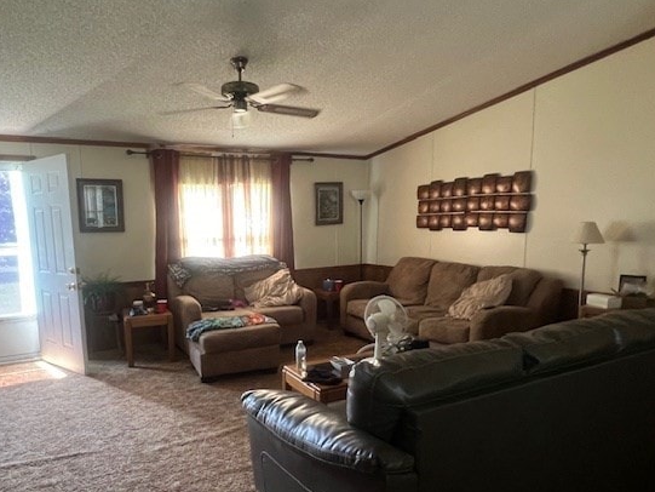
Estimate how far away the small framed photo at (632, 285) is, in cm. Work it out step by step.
Endpoints: (618, 284), (647, 284)
True size ~ 22.2 cm
Size in pixels = 647 - 618 = 29 px
Focal length ~ 450 px
Depth = focal length * true size / size in pixels = 450 * 22.2 / 29 = 344.5 cm
